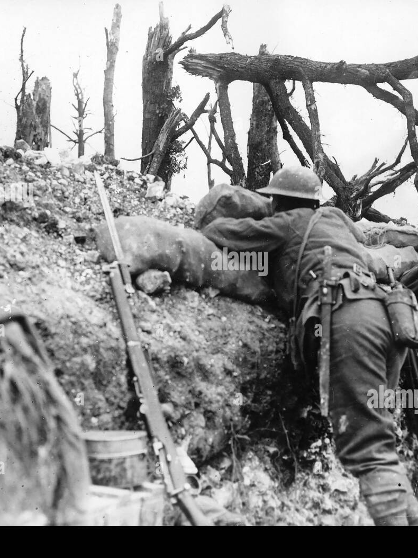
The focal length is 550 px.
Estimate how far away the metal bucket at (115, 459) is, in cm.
270.3
